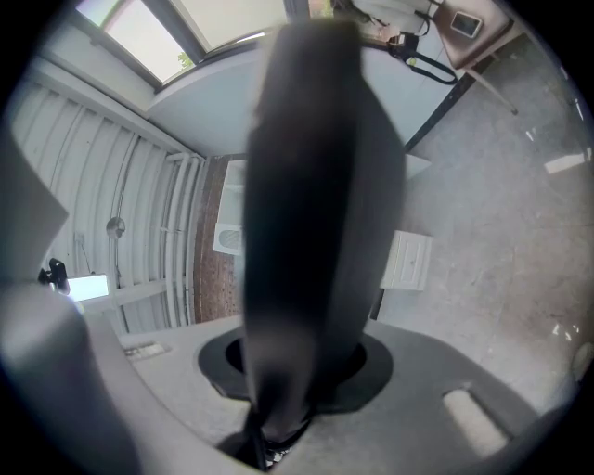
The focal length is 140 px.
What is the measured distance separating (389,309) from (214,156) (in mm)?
3024

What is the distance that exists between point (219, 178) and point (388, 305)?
2.617m

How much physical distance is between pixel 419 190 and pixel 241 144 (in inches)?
78.18

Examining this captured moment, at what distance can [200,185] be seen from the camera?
5.565ft

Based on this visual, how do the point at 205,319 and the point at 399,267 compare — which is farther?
the point at 205,319

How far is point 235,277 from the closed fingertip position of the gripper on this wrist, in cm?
182.1

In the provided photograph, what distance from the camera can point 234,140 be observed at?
1.409 metres

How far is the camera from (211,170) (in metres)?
1.754

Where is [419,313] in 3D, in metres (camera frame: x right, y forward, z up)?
(0.895, 0.769, -0.554)

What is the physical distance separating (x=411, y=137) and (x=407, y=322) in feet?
5.268

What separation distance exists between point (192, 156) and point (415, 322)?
2.961 metres

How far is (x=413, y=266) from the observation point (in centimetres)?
80.2

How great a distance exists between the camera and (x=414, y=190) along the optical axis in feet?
3.407

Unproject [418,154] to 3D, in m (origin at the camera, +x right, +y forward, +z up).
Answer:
(1.106, 0.947, 0.781)

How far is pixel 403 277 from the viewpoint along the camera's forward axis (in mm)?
813

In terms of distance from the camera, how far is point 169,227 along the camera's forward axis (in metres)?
1.322

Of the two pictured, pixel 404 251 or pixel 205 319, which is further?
pixel 205 319

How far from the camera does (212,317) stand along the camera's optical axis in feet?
5.632

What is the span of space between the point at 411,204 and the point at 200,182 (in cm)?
259.6

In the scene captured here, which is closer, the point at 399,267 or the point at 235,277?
the point at 399,267

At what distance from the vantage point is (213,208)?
1.736 m

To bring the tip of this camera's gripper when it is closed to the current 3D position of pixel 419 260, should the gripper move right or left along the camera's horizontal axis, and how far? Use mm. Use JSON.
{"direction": "right", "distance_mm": 845}

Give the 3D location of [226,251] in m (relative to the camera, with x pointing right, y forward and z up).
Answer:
(-0.742, 1.347, -0.139)

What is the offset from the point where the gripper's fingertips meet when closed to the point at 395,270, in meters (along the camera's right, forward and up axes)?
(0.658, 0.714, -0.163)
